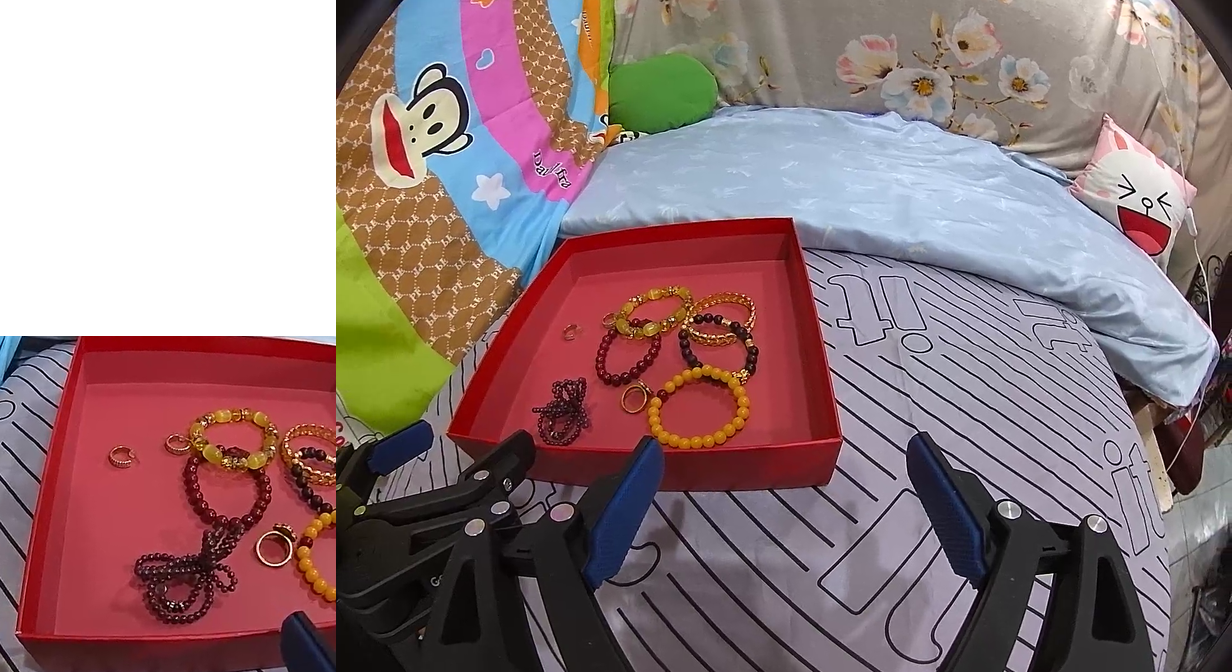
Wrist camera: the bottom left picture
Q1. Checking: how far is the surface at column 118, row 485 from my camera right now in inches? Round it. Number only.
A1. 9

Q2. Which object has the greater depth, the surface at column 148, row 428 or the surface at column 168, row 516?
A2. surface at column 148, row 428

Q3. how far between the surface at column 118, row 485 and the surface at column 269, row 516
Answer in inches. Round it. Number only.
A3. 4

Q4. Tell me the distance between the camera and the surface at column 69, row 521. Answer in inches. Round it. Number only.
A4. 8

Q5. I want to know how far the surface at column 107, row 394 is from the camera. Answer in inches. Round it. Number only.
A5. 12

